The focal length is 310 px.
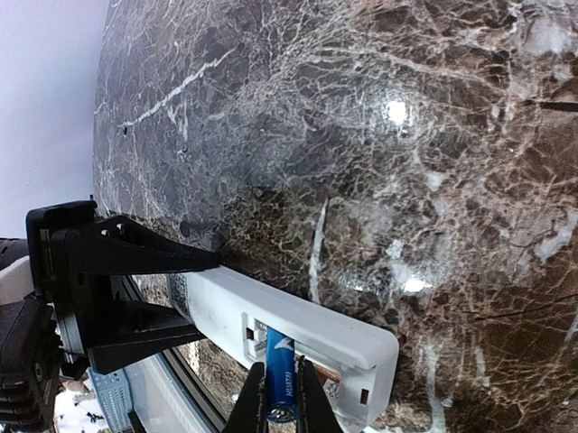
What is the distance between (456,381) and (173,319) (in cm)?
15.6

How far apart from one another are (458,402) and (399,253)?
0.054 meters

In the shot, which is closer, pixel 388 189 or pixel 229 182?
pixel 388 189

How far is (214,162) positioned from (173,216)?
0.243 ft

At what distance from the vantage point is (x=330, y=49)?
0.099 m

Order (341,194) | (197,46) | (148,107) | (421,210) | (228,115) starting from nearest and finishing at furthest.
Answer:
(421,210) → (341,194) → (228,115) → (197,46) → (148,107)

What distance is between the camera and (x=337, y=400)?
8.9 centimetres

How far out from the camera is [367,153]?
95 millimetres

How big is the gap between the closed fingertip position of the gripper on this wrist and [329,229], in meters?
0.053

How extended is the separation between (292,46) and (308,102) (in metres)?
0.027

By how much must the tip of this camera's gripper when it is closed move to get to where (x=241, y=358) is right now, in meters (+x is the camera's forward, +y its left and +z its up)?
(0.034, 0.018, -0.011)

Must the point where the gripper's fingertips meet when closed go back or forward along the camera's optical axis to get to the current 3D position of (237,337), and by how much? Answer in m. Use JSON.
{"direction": "forward", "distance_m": 0.034}

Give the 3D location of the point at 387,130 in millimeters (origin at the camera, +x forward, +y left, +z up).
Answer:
(88, -33, 27)

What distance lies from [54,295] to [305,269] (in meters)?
0.128

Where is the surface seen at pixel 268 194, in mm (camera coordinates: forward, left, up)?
(134, 5, 10)

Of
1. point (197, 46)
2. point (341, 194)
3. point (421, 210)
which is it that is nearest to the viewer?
point (421, 210)

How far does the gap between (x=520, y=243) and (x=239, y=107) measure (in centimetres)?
13.0

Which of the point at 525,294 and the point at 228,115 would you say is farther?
the point at 228,115

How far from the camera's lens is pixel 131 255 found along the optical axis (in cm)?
13.6

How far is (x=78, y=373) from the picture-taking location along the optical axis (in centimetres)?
13.7

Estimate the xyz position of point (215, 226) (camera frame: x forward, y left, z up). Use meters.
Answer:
(0.173, 0.037, -0.005)

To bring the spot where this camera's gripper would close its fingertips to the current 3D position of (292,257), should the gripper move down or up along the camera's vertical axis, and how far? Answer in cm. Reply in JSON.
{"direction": "up", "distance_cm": 3.5}

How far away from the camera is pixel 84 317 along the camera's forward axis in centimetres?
13.7

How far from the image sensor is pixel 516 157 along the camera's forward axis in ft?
0.199

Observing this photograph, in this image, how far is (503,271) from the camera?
0.066 meters

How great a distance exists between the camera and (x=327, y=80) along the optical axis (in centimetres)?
10.3
